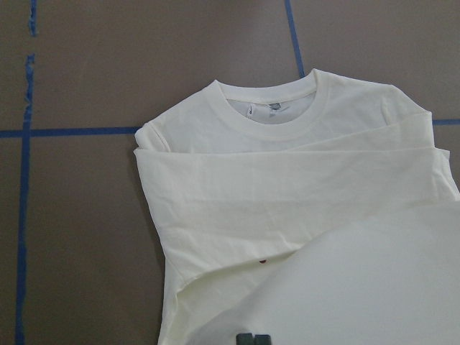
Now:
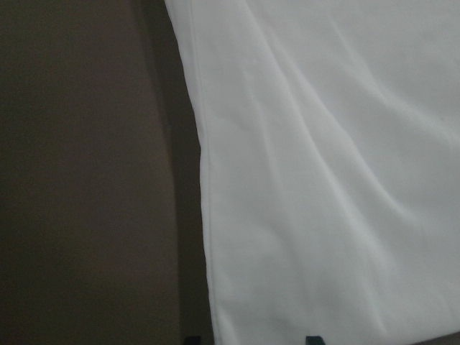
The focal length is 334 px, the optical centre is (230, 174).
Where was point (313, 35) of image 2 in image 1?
[212, 179]
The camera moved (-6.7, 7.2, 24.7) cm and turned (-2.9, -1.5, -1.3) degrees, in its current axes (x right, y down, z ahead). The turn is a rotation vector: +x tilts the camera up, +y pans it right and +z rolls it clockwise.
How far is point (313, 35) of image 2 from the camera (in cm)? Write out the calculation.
Match in image 1: (212, 179)
Lens distortion: small
With the camera's turn undone = (212, 179) rotated by (2.9, 1.5, 1.3) degrees = (221, 162)
Disparity in y = 162 − 35 = 127 px
Pixels from centre = 162 − 174 = -12 px
Depth = (focal length × move down − pixels from centre × move ahead) / disparity = (334 × 7.2 − (-12) × 24.7) / 127 = (2404.8 − (-296.4)) / 127 = 2701.2 / 127 = 21.3 cm
